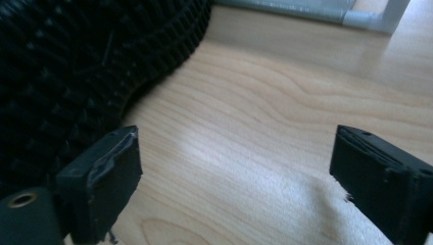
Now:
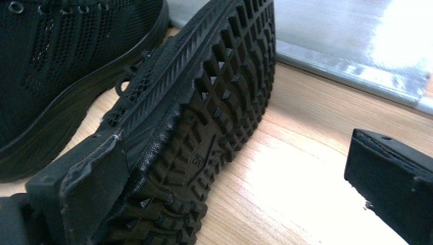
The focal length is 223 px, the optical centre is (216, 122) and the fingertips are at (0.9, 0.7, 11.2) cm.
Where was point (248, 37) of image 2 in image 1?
out of view
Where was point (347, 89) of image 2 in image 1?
[280, 17]
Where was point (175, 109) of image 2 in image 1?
out of view
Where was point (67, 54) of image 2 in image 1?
out of view
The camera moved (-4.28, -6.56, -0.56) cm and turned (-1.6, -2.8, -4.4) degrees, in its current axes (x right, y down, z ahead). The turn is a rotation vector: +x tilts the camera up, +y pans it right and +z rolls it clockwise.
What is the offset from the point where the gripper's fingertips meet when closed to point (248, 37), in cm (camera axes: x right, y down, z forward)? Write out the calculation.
In image 1: out of view, so can't triangulate
Estimated depth ≈ 13.9 cm
Right of the camera = (x - centre x) × depth / focal length = (248 - 216) × 13.9 / 223 = 2.0 cm
Down from the camera = (y - centre y) × depth / focal length = (37 - 122) × 13.9 / 223 = -5.3 cm
From the fingertips = (right, down, depth) - fingertips = (2.0, -5.3, 13.9) - (0.9, 0.7, 11.2) = (1.1, -6.0, 2.7) cm
Would the fingertips close on that exact spot? no
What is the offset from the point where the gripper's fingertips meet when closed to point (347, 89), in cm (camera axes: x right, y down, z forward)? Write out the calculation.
In image 1: (280, 17)
Lens distortion: small
With the camera's turn undone = (280, 17) rotated by (1.6, 2.8, 4.4) degrees = (301, 13)
Disparity in y = 13 - 89 = -76 px
Pixels from centre = 13 - 122 = -109 px
Depth = (focal length × move down - pixels from centre × move ahead) / disparity = (223 × (-6.56) - (-109) × (-0.56)) / (-76) = (-1462.88 - 61.04) / (-76) = -1523.92 / (-76) = 20.1 cm
Right of the camera ≈ 12.0 cm
Down from the camera ≈ -3.0 cm
From the fingertips = (right, down, depth) - fingertips = (12.0, -3.0, 20.1) - (0.9, 0.7, 11.2) = (11.1, -3.7, 8.9) cm
Would the fingertips close on that exact spot? no
